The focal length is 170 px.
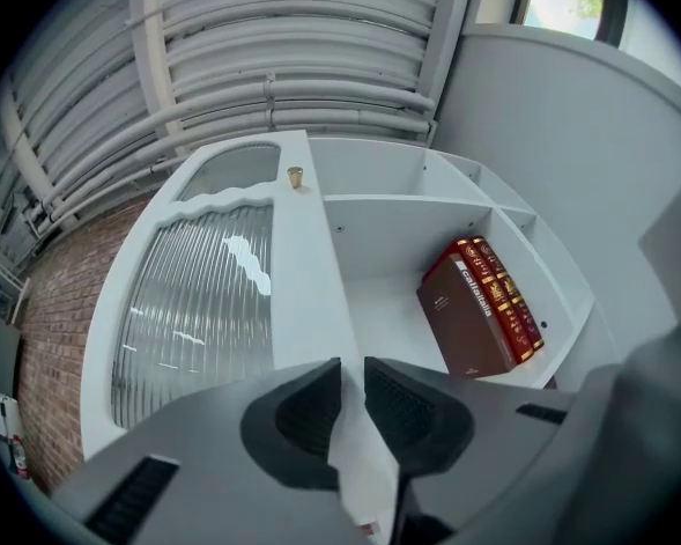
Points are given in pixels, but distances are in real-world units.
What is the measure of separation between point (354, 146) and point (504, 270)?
0.504m

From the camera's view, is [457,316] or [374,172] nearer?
[457,316]

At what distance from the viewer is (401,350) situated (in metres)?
0.358

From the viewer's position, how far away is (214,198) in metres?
0.201

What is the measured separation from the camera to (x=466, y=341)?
0.288 meters

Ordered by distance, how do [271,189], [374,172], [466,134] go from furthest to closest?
1. [466,134]
2. [374,172]
3. [271,189]

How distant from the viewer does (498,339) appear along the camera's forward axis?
8.71 inches

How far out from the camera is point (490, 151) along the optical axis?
0.682 metres

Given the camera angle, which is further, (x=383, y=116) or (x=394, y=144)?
(x=383, y=116)

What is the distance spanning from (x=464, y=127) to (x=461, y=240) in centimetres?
114.2

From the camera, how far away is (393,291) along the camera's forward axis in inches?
17.28

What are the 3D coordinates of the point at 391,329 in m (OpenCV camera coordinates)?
(0.117, 0.132, 0.384)

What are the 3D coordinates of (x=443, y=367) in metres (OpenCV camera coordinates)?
(0.238, 0.224, 0.341)

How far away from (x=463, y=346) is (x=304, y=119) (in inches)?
47.02

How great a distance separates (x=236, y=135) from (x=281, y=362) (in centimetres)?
122.7

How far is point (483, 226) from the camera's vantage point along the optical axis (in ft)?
1.107

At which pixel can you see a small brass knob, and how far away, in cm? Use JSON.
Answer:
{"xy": [294, 177], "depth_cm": 20.1}

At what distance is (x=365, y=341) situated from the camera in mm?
363
